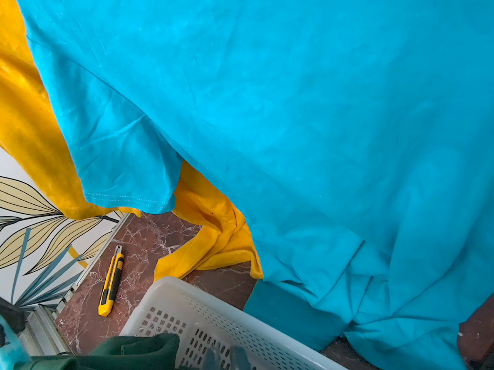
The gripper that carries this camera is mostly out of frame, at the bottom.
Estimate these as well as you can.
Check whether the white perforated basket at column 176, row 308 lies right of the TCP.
No.
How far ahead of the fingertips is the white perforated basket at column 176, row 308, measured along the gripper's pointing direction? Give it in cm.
23.8 centimetres forward.
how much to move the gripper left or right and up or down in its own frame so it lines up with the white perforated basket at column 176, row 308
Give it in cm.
7.9 centimetres left and 21.6 centimetres down.
